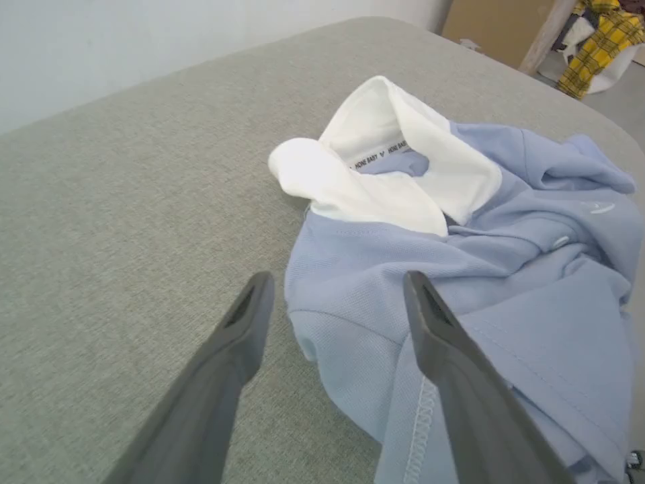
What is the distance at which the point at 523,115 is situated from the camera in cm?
37.4

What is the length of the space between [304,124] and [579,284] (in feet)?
0.812

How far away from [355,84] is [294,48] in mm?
122

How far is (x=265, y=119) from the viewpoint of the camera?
1.005 feet

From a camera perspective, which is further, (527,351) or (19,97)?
(19,97)

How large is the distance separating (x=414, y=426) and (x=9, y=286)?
221 mm

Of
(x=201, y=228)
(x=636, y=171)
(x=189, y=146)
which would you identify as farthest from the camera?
(x=636, y=171)

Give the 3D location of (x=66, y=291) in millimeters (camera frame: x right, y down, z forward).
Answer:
(-140, 27, 189)

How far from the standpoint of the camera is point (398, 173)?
241 millimetres

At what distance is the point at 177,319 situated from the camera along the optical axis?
0.604ft

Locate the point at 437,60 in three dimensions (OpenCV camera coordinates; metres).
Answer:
(0.162, -0.257, 0.447)

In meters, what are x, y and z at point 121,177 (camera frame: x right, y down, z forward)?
(-0.145, -0.046, 0.247)

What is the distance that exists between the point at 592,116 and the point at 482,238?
378 millimetres

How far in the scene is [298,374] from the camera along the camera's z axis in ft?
0.577

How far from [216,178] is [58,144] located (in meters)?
0.139

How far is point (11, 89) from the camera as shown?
37.5cm

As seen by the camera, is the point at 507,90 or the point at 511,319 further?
the point at 507,90

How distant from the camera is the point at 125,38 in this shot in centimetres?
42.7

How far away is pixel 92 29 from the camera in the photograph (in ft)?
1.294

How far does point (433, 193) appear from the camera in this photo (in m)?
0.228

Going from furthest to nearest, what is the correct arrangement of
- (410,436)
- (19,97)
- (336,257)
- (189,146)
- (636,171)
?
(19,97) > (636,171) > (189,146) > (336,257) > (410,436)

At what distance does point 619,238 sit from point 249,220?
22.8 centimetres

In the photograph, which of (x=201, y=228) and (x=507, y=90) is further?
(x=507, y=90)
